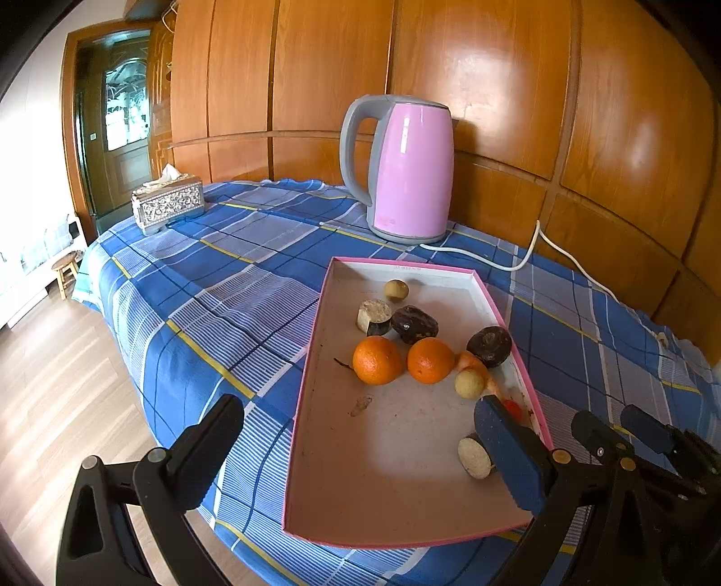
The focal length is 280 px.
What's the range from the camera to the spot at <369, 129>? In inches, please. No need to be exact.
around 21 in

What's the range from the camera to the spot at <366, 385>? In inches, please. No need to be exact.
around 9 in

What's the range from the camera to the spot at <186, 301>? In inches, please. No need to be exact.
around 12 in

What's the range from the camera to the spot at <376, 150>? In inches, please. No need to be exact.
around 15 in

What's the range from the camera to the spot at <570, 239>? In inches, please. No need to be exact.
around 17 in

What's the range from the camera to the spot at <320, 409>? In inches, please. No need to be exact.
around 8 in

